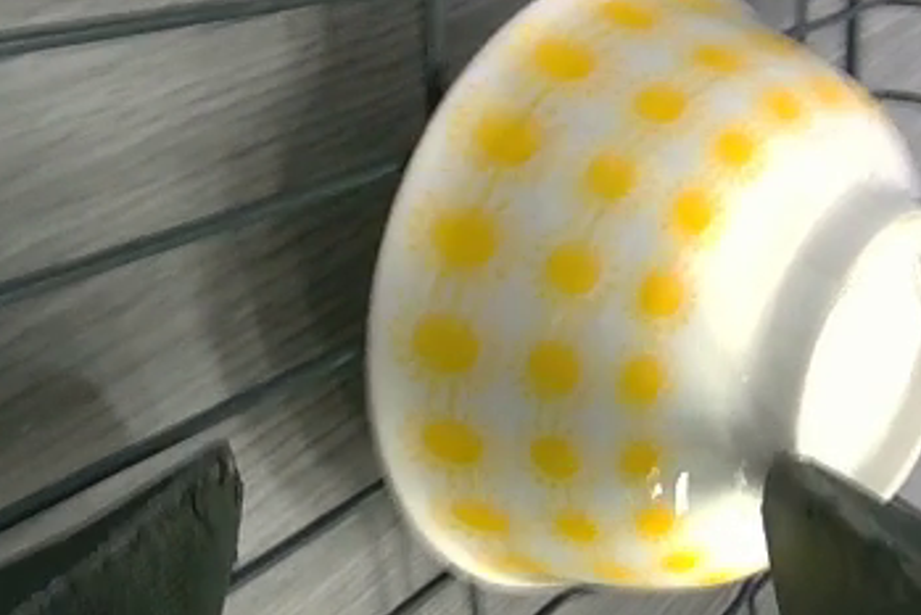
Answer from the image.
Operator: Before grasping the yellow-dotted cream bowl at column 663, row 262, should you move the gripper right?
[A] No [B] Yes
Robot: B
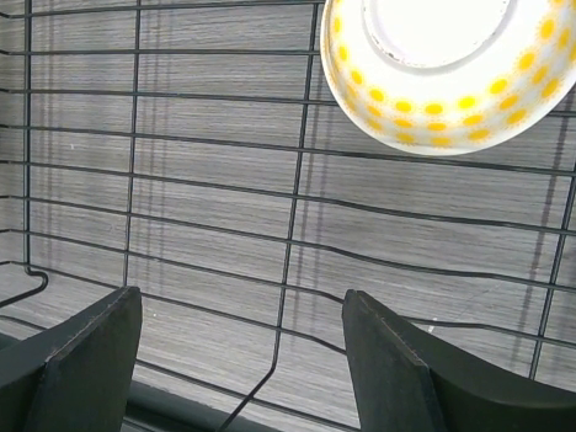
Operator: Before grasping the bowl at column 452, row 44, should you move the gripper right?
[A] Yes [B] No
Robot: A
